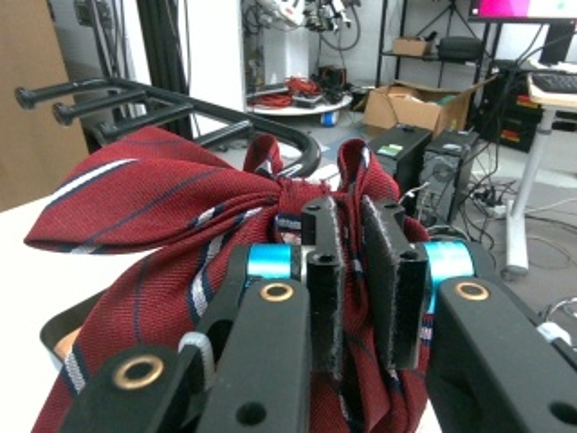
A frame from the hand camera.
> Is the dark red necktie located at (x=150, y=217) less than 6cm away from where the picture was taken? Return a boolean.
False
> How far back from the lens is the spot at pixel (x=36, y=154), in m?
1.640m
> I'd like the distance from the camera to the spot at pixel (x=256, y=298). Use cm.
6.5cm
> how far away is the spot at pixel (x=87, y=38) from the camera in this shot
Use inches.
73.3in
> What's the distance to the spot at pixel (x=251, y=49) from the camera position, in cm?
288.6cm
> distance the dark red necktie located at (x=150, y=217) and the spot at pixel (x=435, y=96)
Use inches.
106.7in
